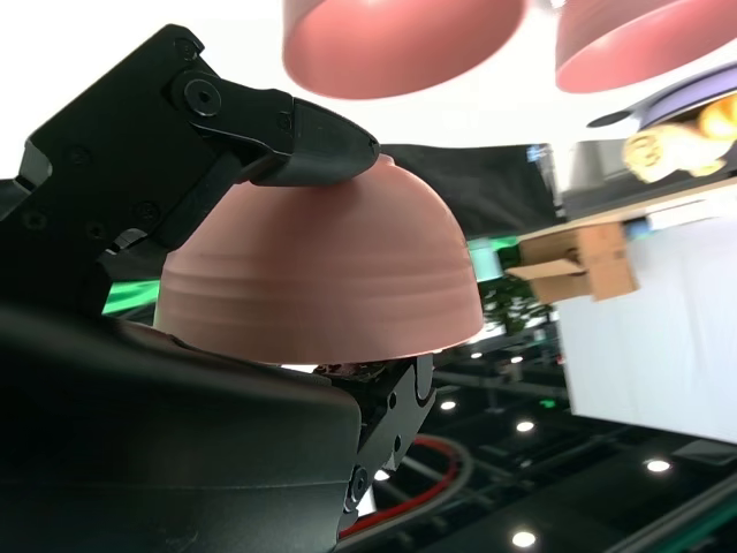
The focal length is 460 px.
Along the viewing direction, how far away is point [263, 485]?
0.070 m

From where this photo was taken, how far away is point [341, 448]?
0.083 m

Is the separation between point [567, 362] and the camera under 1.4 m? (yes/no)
no

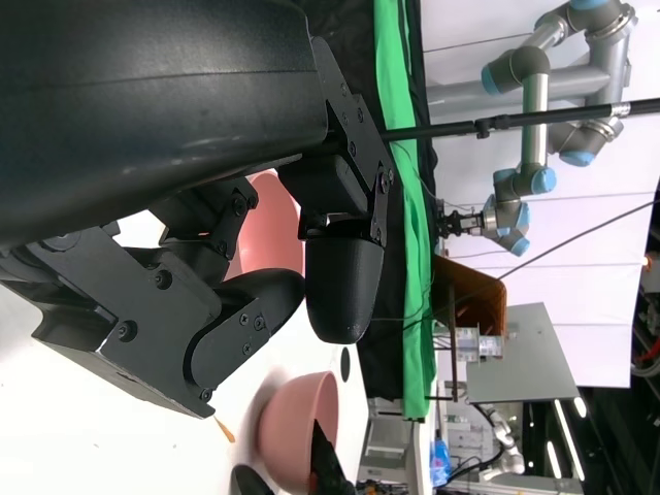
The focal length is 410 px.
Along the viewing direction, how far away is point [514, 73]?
1.243 m

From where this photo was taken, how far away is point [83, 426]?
0.209 m

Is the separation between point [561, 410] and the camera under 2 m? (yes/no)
no

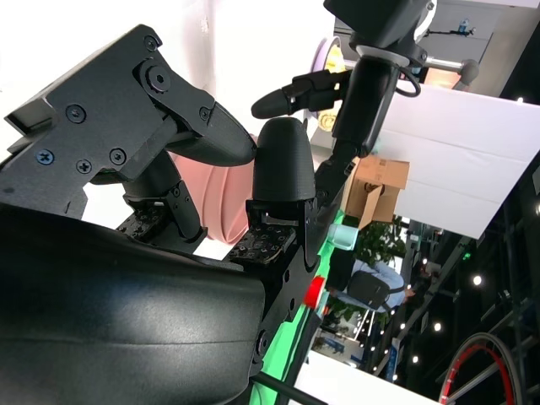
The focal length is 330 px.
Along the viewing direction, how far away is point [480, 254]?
4.421 m

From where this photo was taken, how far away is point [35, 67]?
0.186 m

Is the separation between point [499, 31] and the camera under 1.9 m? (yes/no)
no

